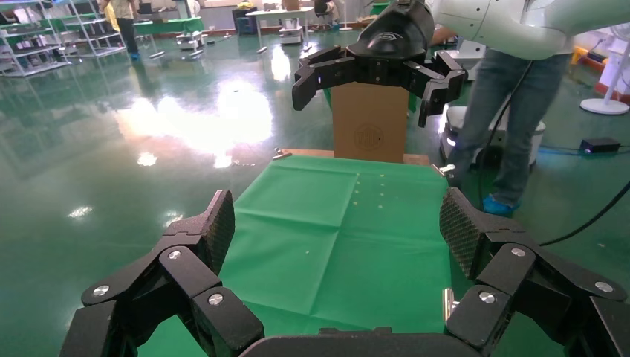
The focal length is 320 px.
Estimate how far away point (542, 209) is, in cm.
182.3
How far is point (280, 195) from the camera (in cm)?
94.5
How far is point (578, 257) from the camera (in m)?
1.531
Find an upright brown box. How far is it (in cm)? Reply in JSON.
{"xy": [368, 123], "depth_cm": 166.2}
